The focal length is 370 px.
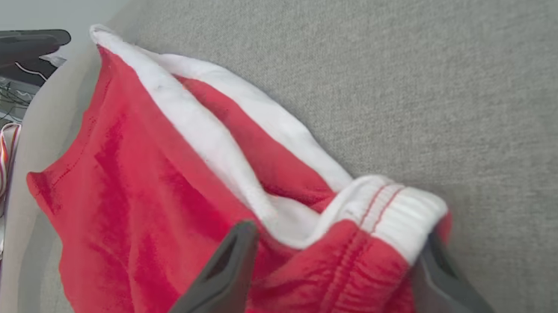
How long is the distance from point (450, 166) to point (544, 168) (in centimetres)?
2.6

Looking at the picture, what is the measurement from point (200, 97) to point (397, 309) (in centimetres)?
13.7

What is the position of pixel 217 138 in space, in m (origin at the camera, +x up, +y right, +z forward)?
(0.007, -0.025, 0.157)

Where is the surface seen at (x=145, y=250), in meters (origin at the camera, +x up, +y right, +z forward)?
(-0.046, -0.065, 0.189)

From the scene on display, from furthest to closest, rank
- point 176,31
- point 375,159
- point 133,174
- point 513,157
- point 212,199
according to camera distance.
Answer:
point 176,31
point 133,174
point 212,199
point 375,159
point 513,157

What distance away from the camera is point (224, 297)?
7.9 centimetres

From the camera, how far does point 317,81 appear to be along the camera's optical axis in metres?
0.158

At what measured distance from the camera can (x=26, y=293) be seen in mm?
398

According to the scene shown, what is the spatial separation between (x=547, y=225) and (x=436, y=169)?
0.114 ft

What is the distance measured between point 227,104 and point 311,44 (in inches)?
1.89

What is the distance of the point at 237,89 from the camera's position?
0.179 metres

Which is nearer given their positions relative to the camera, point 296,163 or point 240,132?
point 296,163

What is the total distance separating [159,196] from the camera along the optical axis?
7.27 inches

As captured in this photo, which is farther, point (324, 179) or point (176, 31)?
point (176, 31)

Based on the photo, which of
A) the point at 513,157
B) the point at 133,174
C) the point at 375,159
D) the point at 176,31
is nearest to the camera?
the point at 513,157

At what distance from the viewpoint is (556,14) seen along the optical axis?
0.324ft

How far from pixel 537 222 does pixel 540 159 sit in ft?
0.058

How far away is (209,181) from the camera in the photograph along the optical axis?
153 mm

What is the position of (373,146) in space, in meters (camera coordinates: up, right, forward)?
(0.004, 0.034, 0.131)

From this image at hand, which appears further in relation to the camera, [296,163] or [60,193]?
[60,193]

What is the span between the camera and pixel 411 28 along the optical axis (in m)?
0.132

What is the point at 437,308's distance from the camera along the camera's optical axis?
75 millimetres

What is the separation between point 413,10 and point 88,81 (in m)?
0.331
